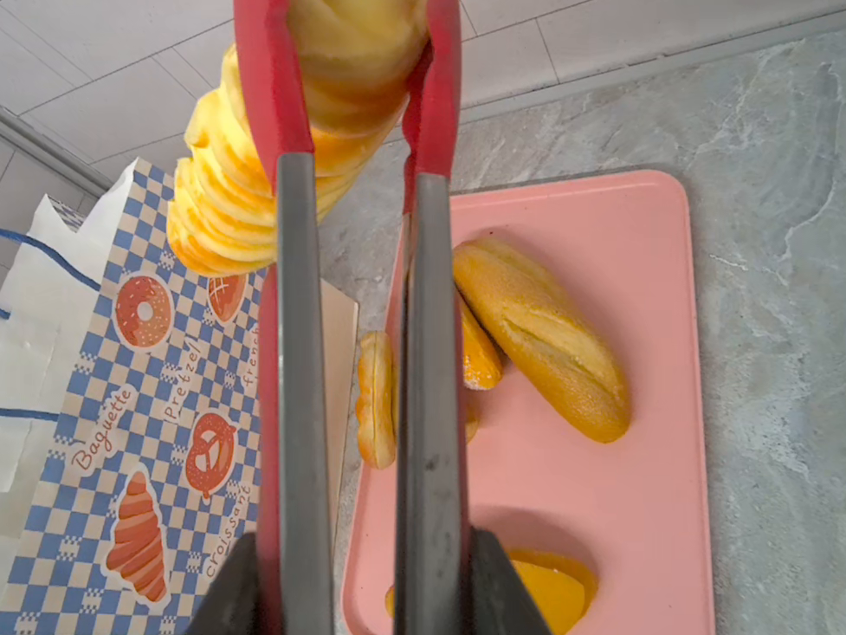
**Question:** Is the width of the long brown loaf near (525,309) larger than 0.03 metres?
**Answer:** Yes

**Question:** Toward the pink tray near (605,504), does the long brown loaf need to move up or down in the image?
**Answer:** Down

